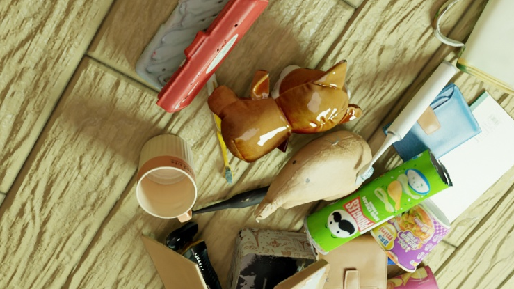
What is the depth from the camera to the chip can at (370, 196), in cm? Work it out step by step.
Edge pixels: (308, 241), (444, 165)
Physical span across the line of sight ≈ 24.6 cm
Span in the image = sqrt((444 - 308)^2 + (241 - 165)^2) = 156 px
Focal length ≈ 640 px
Depth = focal length * physical span / span in the image = 640 * 24.6 / 156 = 100.9 cm
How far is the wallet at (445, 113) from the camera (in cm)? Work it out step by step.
Edge pixels: (396, 152), (468, 105)
Physical span across the line of sight ≈ 13.5 cm
Span in the image = sqrt((468 - 396)^2 + (152 - 105)^2) = 86 px
Depth = focal length * physical span / span in the image = 640 * 13.5 / 86 = 100.5 cm
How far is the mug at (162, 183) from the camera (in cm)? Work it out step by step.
Edge pixels: (167, 134), (167, 219)
Physical span across the line of sight ≈ 12.3 cm
Span in the image = 219 - 134 = 85 px
Depth = focal length * physical span / span in the image = 640 * 12.3 / 85 = 92.6 cm
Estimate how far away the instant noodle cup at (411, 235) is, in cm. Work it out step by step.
Edge pixels: (386, 255), (447, 218)
Physical span across the line of sight ≈ 11.7 cm
Span in the image = sqrt((447 - 386)^2 + (255 - 218)^2) = 71 px
Depth = focal length * physical span / span in the image = 640 * 11.7 / 71 = 105.5 cm
